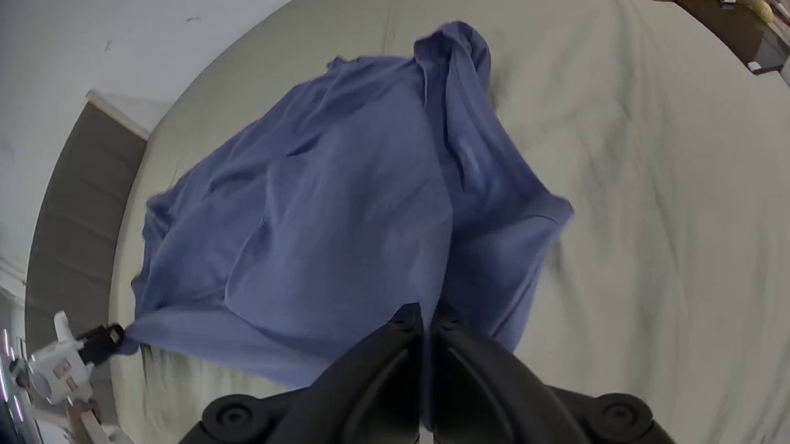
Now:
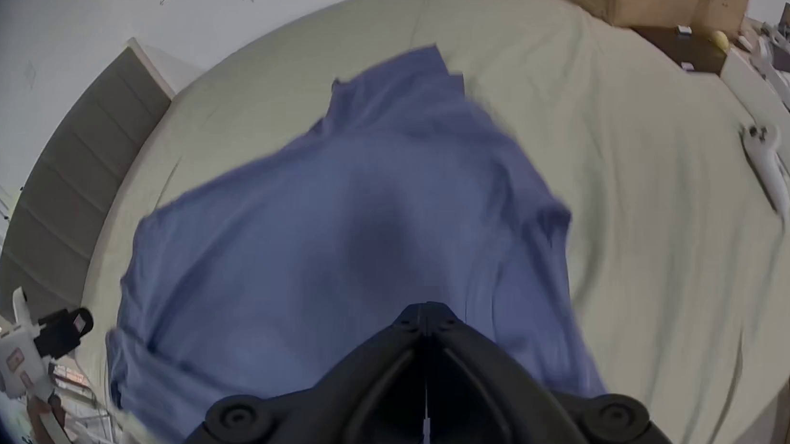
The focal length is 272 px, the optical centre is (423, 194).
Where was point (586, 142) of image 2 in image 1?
[665, 255]
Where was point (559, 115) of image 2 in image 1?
[628, 202]
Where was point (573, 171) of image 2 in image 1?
[645, 316]
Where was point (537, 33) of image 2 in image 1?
[565, 21]
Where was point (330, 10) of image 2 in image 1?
[287, 10]
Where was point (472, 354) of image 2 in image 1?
on the gripper
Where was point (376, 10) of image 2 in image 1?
[338, 5]
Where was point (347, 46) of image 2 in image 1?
[302, 70]
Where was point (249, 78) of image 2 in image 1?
[206, 123]
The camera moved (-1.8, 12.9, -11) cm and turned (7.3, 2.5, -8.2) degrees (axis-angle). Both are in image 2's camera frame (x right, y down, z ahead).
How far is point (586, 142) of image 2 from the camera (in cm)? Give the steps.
Match in image 1: (665, 255)
Lens distortion: too large to triangulate
Depth ≈ 23.8 cm
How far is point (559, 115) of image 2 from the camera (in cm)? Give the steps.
Match in image 1: (628, 202)
Lens distortion: too large to triangulate
Depth ≈ 26.4 cm
